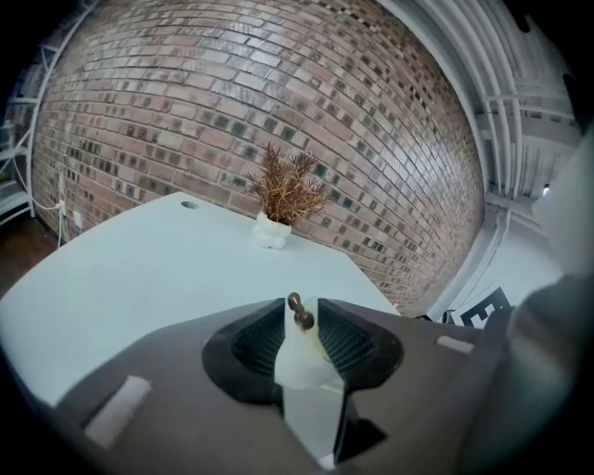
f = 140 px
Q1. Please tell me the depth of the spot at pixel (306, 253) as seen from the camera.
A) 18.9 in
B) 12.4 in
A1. A) 18.9 in

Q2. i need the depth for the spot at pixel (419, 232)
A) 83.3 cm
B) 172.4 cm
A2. A) 83.3 cm

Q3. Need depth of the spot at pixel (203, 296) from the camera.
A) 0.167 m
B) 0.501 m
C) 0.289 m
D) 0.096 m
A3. A) 0.167 m

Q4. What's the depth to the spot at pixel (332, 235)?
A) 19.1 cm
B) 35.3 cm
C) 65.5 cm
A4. C) 65.5 cm

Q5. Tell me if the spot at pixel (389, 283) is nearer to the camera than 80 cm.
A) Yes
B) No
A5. B) No

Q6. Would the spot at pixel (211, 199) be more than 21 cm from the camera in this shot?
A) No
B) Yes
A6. B) Yes

